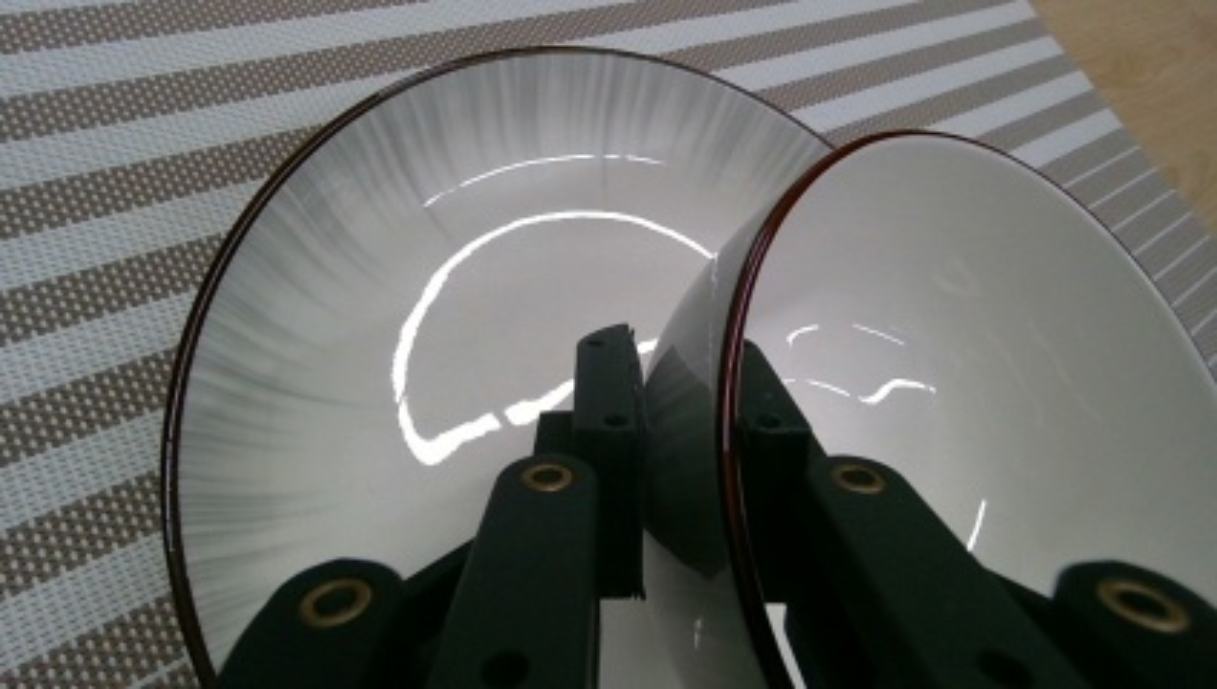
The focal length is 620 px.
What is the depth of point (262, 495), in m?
0.11
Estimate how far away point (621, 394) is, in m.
0.09
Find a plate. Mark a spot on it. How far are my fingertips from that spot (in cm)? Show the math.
Where the fingertips would meet: pixel (665, 380), depth: about 11.2 cm
Plate: pixel (503, 211), depth: about 15.3 cm
Ahead = object depth - fingertip depth = 15.3 - 11.2 = 4.1 cm
Right of the fingertips: about -3.6 cm
Down from the fingertips: about -3.9 cm
Straight-line distance = sqrt(ahead^2 + right^2 + down^2) = sqrt(4.1^2 + (-3.6)^2 + (-3.9)^2) = 6.7 cm
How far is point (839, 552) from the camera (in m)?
0.06
